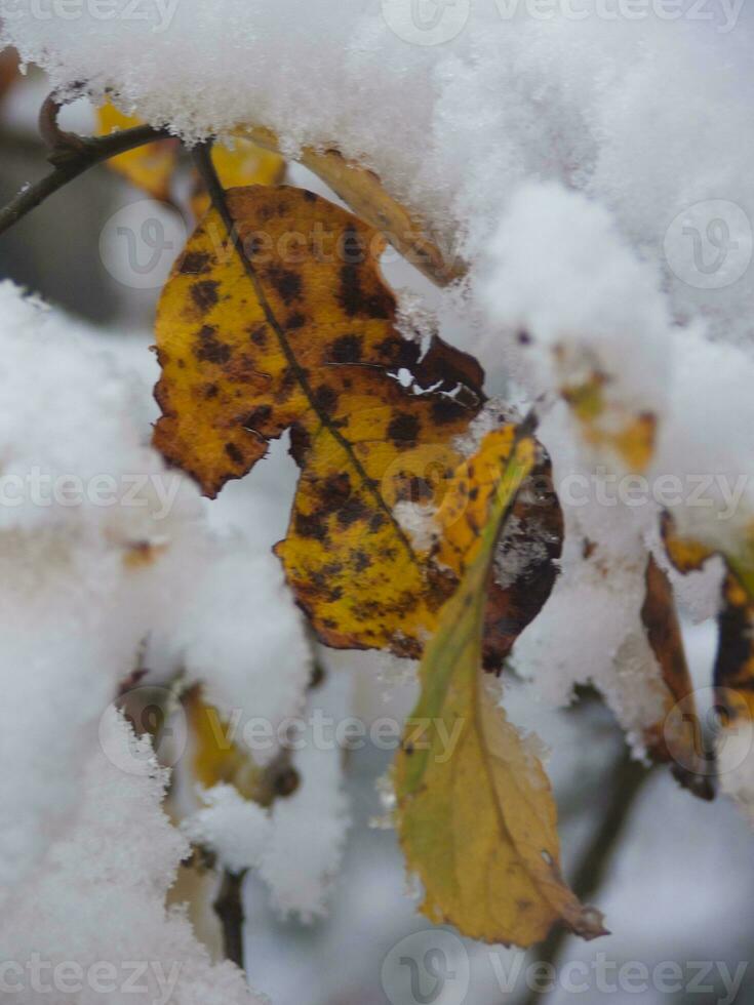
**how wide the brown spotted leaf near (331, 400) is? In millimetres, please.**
37 millimetres

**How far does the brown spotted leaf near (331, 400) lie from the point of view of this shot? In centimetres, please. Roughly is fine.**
20 centimetres

